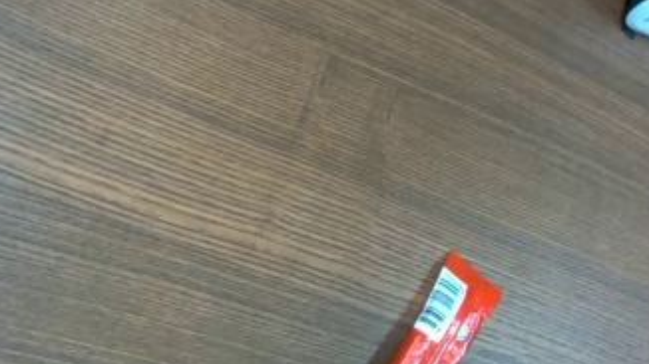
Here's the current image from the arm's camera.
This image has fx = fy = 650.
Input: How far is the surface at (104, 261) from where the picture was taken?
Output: 0.251m, roughly.
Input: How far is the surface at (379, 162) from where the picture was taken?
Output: 0.301m, roughly.
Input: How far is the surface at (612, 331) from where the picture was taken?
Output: 0.351m, roughly.
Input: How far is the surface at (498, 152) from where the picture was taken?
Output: 0.328m, roughly.
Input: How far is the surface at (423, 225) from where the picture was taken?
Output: 0.308m, roughly.
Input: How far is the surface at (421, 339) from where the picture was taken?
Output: 0.303m, roughly.
